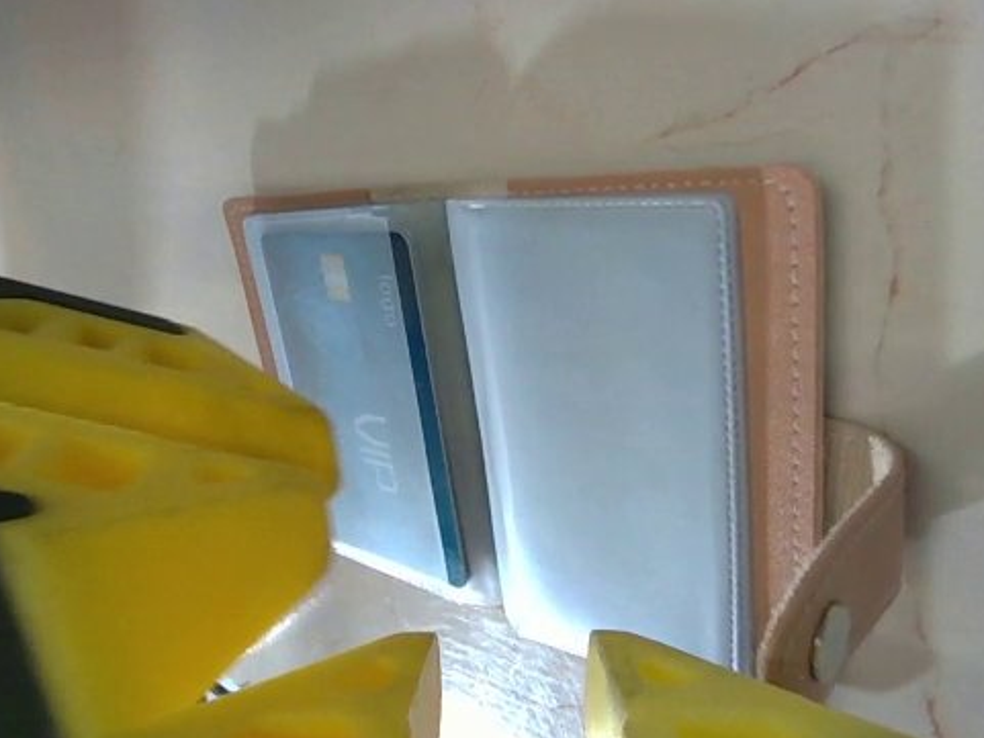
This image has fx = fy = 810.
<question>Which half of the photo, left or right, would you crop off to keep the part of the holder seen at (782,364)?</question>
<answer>Left.</answer>
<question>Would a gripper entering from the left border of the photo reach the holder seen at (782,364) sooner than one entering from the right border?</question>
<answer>No.</answer>
